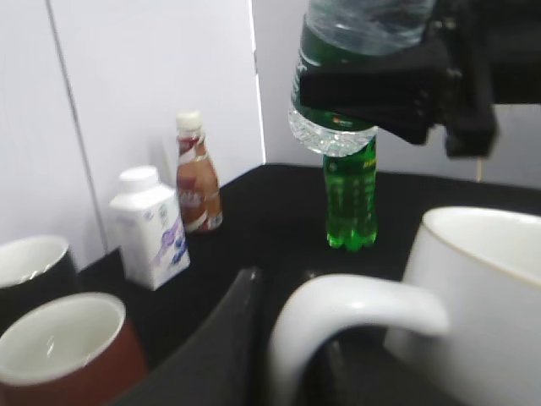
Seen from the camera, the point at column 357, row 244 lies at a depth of 49.4 centimetres.
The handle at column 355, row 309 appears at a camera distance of 7.7 centimetres.
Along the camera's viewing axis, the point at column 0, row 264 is 37.2 centimetres out.
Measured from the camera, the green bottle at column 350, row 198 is 47.8 centimetres away.
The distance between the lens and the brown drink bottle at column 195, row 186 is 54.5 centimetres.
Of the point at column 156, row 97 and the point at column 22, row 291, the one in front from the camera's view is the point at column 22, row 291.
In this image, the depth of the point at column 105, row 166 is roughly 52.3 centimetres.
